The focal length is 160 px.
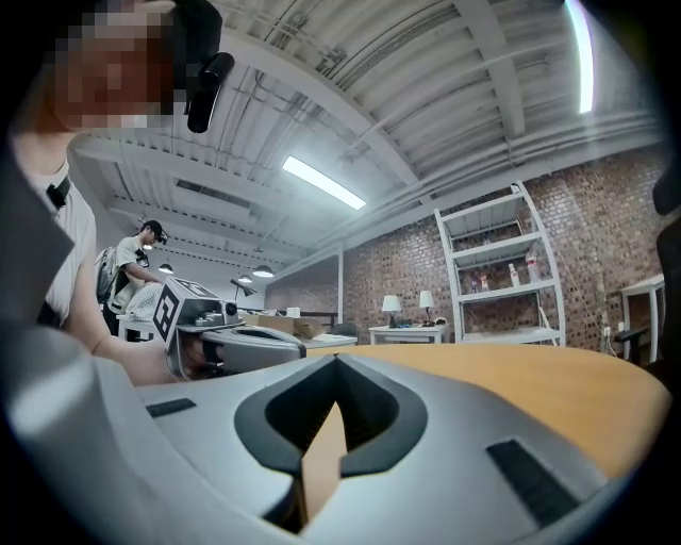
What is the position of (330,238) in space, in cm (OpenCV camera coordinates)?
(-23.4, -71.9, 344.9)

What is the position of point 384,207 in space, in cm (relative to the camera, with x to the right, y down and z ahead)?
(72.6, -108.4, 252.5)

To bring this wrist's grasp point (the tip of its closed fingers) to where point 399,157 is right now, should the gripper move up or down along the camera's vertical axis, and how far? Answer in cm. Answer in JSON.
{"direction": "up", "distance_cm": 137.7}

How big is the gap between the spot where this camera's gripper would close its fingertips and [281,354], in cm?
5.8

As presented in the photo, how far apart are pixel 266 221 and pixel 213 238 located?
1.86 metres

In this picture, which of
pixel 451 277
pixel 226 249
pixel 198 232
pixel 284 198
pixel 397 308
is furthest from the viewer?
pixel 226 249

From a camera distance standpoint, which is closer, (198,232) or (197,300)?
(197,300)

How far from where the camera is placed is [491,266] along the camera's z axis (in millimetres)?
1518

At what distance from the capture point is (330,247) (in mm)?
3647

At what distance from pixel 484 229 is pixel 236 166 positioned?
347.4 centimetres

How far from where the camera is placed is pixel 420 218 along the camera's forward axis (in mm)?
2321

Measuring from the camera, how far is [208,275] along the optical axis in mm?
3845

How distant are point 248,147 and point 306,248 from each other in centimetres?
313.7

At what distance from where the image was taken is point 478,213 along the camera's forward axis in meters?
1.30

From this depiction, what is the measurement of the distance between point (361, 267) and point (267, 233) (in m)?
2.18

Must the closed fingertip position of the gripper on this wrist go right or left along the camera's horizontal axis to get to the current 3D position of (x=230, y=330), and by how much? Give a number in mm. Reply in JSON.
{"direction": "left", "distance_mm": 117}

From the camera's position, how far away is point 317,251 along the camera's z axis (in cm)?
396.5

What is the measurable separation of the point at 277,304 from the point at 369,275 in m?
3.45

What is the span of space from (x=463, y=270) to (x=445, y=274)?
0.795ft

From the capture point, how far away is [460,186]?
75.84 inches

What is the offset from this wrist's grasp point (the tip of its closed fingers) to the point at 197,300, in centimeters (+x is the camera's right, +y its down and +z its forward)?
(-14.6, -2.2, 3.0)

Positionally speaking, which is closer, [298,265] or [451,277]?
[451,277]

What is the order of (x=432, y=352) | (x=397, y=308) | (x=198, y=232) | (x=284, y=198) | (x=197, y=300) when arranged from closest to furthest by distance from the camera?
1. (x=197, y=300)
2. (x=432, y=352)
3. (x=397, y=308)
4. (x=284, y=198)
5. (x=198, y=232)

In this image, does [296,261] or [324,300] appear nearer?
[324,300]

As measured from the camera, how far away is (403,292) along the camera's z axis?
2.35 meters

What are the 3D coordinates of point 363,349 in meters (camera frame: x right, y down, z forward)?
(0.107, 0.374, 0.726)

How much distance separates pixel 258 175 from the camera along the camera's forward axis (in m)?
2.08
